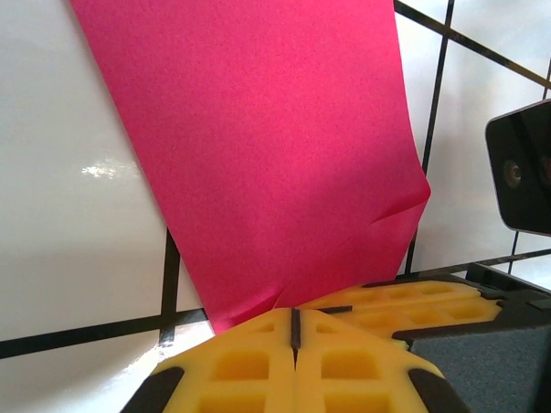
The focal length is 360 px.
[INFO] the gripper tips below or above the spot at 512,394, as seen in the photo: above
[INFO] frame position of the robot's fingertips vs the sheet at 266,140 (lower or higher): lower
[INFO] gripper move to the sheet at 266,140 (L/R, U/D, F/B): 0.8 centimeters to the left; 4.1 centimeters up; 2.9 centimeters forward
